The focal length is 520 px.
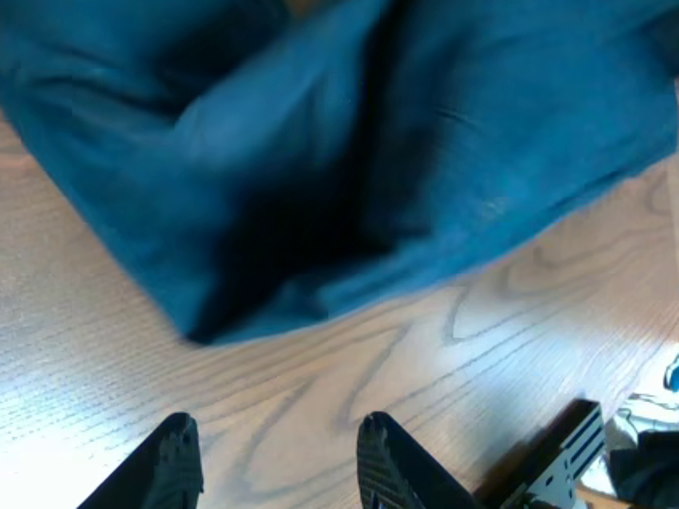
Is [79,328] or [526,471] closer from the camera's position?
[79,328]

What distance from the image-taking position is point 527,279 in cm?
58.4

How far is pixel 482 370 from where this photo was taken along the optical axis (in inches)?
20.77

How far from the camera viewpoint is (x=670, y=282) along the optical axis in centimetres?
86.5

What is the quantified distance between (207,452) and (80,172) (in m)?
0.189

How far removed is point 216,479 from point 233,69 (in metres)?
0.266

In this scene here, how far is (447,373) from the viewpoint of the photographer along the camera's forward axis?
1.609 ft

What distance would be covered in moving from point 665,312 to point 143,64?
0.856 metres

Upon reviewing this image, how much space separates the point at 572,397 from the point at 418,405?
0.936 feet

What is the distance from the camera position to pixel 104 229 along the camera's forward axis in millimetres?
279

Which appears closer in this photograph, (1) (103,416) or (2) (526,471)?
(1) (103,416)

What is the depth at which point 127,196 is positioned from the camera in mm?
286

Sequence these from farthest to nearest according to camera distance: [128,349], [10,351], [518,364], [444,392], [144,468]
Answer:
1. [518,364]
2. [444,392]
3. [128,349]
4. [10,351]
5. [144,468]

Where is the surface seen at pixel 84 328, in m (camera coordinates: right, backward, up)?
(-0.141, -0.273, -0.041)

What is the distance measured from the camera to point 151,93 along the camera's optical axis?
29.1cm

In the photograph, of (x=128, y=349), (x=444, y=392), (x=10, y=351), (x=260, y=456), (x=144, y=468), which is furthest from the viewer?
(x=444, y=392)

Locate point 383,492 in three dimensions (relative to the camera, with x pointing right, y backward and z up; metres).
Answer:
(0.006, -0.078, -0.035)

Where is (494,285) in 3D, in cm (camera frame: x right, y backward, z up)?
(15.2, -54.0, -3.1)

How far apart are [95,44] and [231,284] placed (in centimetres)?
16.1

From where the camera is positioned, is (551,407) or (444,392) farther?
(551,407)

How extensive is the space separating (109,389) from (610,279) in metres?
0.656

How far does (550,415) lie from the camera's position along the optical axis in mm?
617

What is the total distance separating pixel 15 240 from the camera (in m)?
0.250
